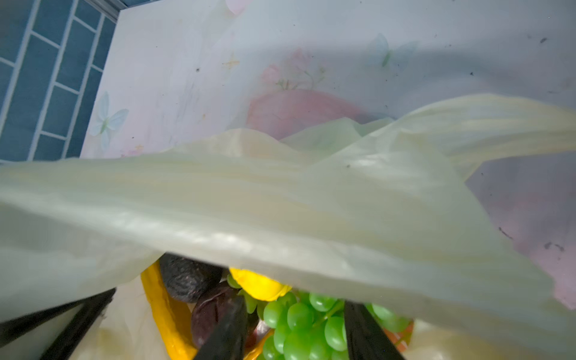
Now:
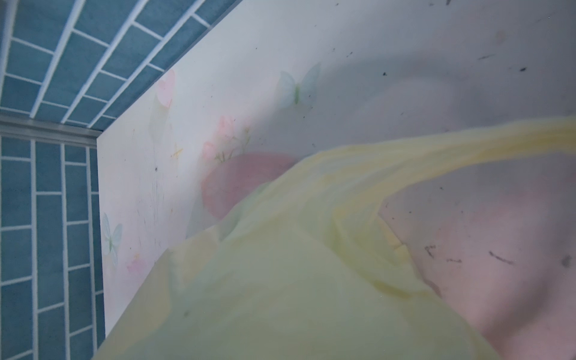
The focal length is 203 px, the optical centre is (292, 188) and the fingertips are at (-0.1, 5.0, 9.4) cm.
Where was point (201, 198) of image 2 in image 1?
[246, 115]
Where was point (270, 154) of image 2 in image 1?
[340, 100]
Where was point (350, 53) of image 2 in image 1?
[449, 45]
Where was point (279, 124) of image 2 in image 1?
[359, 77]
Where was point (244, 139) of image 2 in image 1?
[317, 77]
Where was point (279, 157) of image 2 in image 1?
[348, 105]
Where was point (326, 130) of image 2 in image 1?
[403, 99]
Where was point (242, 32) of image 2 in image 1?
out of view
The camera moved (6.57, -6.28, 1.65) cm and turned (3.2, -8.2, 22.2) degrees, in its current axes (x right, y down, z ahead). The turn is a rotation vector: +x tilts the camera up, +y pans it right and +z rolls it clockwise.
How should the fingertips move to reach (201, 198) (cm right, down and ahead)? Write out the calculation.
Match in image 1: (246, 115)
Lens distortion: small
With the camera's turn undone = (246, 115) rotated by (-3.2, 8.2, -22.2) degrees = (255, 145)
Shift in x = 255 - 201 = 54 px
Pixels from centre = 255 - 292 = -37 px
Depth = (focal length * move right - pixels from centre * move ahead) / shift = (203 * 6.57 - (-37) * 1.65) / 54 = (1333.71 - (-61.05)) / 54 = 1394.76 / 54 = 25.8 cm
Right of the camera = (x - centre x) * depth / focal length = (201 - 292) * 25.8 / 203 = -11.6 cm
Down from the camera = (y - centre y) * depth / focal length = (198 - 188) * 25.8 / 203 = 1.3 cm
Offset = (right, down, depth) - fingertips = (-11.6, 1.3, 25.8) - (-0.1, 5.0, 9.4) = (-11.5, -3.7, 16.4) cm
Between the fingers? no
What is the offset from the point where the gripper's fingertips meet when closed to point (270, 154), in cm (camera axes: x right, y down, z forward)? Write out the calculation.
Match in image 1: (340, 100)
Lens distortion: small
With the camera's turn undone = (340, 100) rotated by (-3.2, 8.2, -22.2) degrees = (334, 93)
Shift in x = 334 - 270 = 64 px
Pixels from centre = 334 - 292 = 42 px
Depth = (focal length * move right - pixels from centre * move ahead) / shift = (203 * 6.57 - 42 * 1.65) / 64 = (1333.71 - 69.3) / 64 = 1264.41 / 64 = 19.8 cm
Right of the camera: about -2.1 cm
Down from the camera: about -3.0 cm
Offset = (right, down, depth) - fingertips = (-2.1, -3.0, 19.8) - (-0.1, 5.0, 9.4) = (-2.0, -8.0, 10.4) cm
Between the fingers? no
